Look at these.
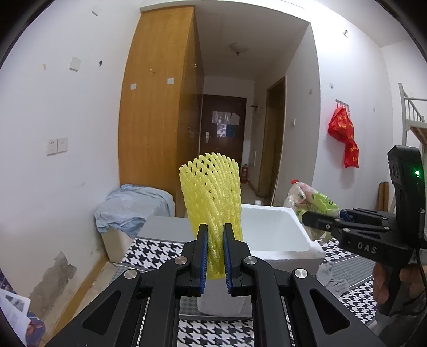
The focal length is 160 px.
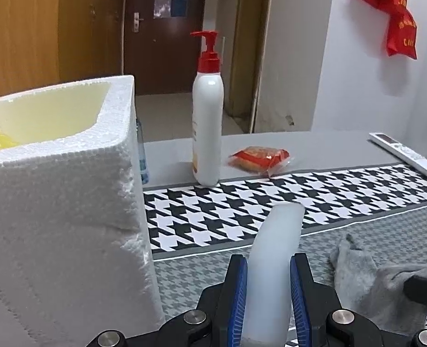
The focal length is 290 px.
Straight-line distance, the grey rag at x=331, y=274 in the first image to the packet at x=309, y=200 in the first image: 30.2 cm.
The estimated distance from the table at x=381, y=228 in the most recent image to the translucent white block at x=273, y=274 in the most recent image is 26.2 cm.
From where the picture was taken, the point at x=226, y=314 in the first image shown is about 22.2 cm away.
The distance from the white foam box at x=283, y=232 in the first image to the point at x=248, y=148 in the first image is 374.4 cm.
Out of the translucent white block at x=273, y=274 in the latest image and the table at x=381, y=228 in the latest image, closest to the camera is the translucent white block.
